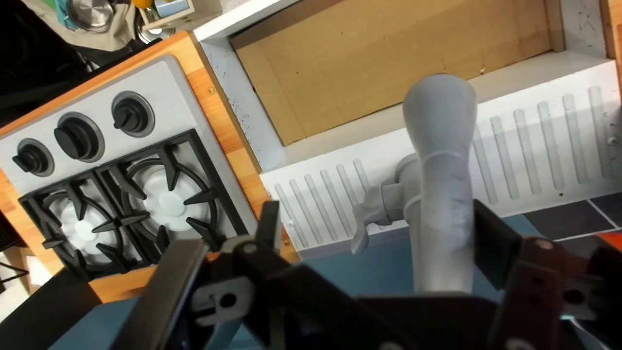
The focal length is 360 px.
> Could you check if the small side lever @ (x=361, y=234) is closer to the camera than 10 centimetres? True or false?
False
> Which of the spout @ (x=445, y=208) and the spot at pixel (x=439, y=58) is the camera farther from? Answer in a sentence.
Between the spot at pixel (x=439, y=58) and the spout @ (x=445, y=208), the one that lies farther from the camera is the spot at pixel (x=439, y=58).
> i need the depth for the spot at pixel (x=328, y=292)
Answer in a sentence.
The camera's distance to the spot at pixel (x=328, y=292) comes out to 8.8 centimetres.
> How far does the camera sit from the spot at pixel (x=489, y=129)? Answer in a sentence.
The spot at pixel (x=489, y=129) has a depth from the camera of 30.8 centimetres.
> Please tell me whether the spot at pixel (x=491, y=314) or the spot at pixel (x=325, y=158) is farther from the camera. Answer in a sentence.
Of the spot at pixel (x=491, y=314) and the spot at pixel (x=325, y=158), the camera is farther from the spot at pixel (x=325, y=158).
> please estimate depth for the spot at pixel (x=459, y=276)
Answer in a sentence.
Seen from the camera, the spot at pixel (x=459, y=276) lies at a depth of 14.6 centimetres.
> How far does the camera sit from the spot at pixel (x=140, y=171)? Answer in a sentence.
The camera is separated from the spot at pixel (x=140, y=171) by 38.9 centimetres.
